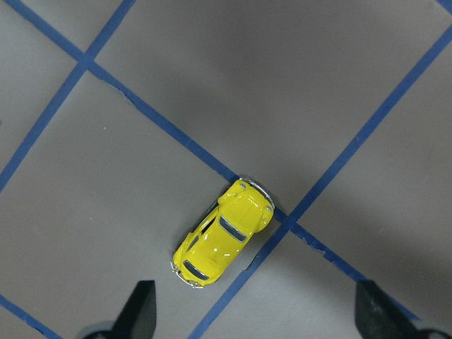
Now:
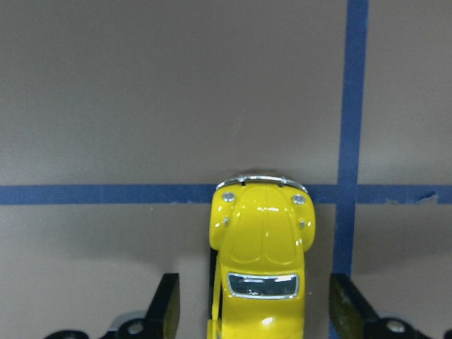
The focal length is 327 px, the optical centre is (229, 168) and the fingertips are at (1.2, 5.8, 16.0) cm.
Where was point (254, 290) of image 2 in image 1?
[228, 229]
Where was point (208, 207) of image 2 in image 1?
[228, 184]
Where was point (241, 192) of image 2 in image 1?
[248, 188]
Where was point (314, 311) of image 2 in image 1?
[242, 255]
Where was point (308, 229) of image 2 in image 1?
[263, 224]
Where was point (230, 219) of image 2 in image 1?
[236, 196]
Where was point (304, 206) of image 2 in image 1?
[269, 213]
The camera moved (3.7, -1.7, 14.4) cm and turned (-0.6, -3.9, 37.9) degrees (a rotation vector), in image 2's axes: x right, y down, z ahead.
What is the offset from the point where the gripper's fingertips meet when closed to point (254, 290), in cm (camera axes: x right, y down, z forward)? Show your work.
Same point in image 1: (228, 229)
Lens distortion: small
With the camera's turn undone = (228, 229) rotated by (0.6, 3.9, -37.9) degrees = (285, 207)
Shift in y = 207 - 290 = -83 px
Pixels from centre = 207 - 168 = 39 px
Depth = (focal length * move down - pixels from centre * move ahead) / shift = (327 * (-1.7) - 39 * 14.4) / (-83) = (-555.9 - 561.6) / (-83) = -1117.5 / (-83) = 13.5 cm
Right of the camera = (x - centre x) * depth / focal length = (254 - 229) * 13.5 / 327 = 1.0 cm
Down from the camera = (y - centre y) * depth / focal length = (290 - 168) * 13.5 / 327 = 5.0 cm
Offset = (right, down, depth) - fingertips = (1.0, 5.0, 13.5) - (1.2, 5.8, 16.0) = (-0.2, -0.8, -2.5) cm
Between the fingers? maybe
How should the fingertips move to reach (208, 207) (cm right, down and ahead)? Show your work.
Same point in image 1: (228, 184)
Lens distortion: small
With the camera's turn undone = (228, 184) rotated by (0.6, 3.9, -37.9) degrees = (258, 171)
Shift in x = 258 - 208 = 50 px
Pixels from centre = 258 - 229 = 29 px
Depth = (focal length * move right - pixels from centre * move ahead) / shift = (327 * 3.7 - 29 * 14.4) / 50 = (1209.9 - 417.6) / 50 = 792.3 / 50 = 15.8 cm
Right of the camera = (x - centre x) * depth / focal length = (208 - 229) * 15.8 / 327 = -1.0 cm
Down from the camera = (y - centre y) * depth / focal length = (207 - 168) * 15.8 / 327 = 1.9 cm
Offset = (right, down, depth) - fingertips = (-1.0, 1.9, 15.8) - (1.2, 5.8, 16.0) = (-2.2, -3.9, -0.2) cm
Between the fingers? no
